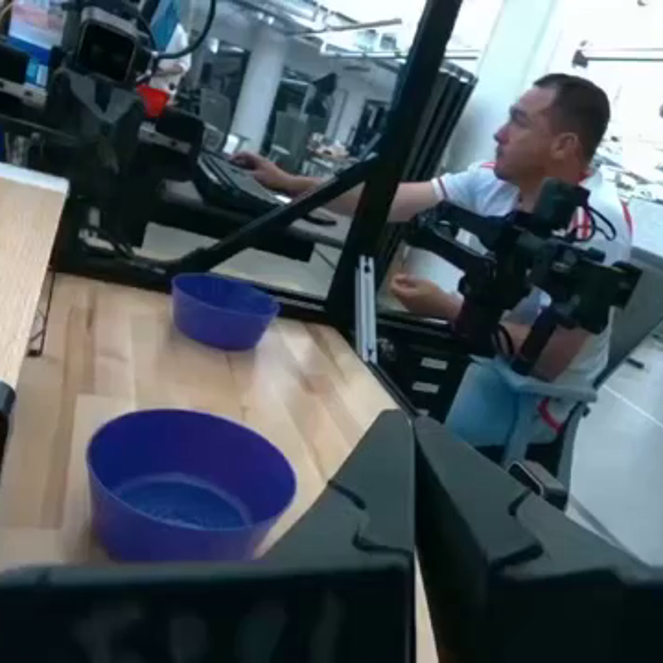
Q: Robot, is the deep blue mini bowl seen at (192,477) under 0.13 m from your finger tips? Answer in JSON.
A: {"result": false}
